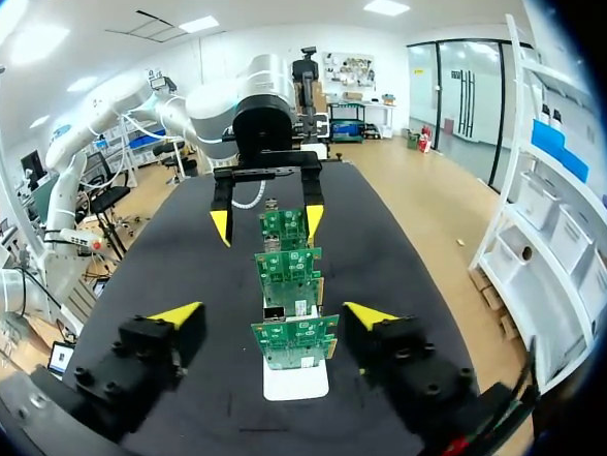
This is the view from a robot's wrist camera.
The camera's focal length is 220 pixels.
Prompt: Which of these is closer to the viewer: the point at [211, 407] or the point at [337, 134]? Reply in plain English.
Response: The point at [211, 407], I think.

Prompt: Which of these is closer to the viewer: the point at [133, 165] or the point at [123, 302]? Reply in plain English.
Response: The point at [123, 302], I think.

Prompt: Which of these is closer to the viewer: the point at [127, 274] or the point at [360, 141]? Reply in plain English.
Response: The point at [127, 274], I think.

Prompt: What distance is the point at [129, 205] from the camera at (centimeters)? Roughly is fine. Reply in plain English.
Response: Maybe 234 cm.

